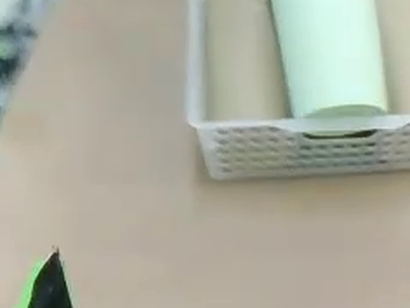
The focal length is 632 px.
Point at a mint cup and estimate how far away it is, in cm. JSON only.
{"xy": [320, 6], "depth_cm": 42.4}
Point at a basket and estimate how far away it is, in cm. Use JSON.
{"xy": [327, 145], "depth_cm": 43.9}
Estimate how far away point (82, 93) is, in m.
0.569
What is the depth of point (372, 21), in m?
0.432
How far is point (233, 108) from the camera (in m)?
0.439
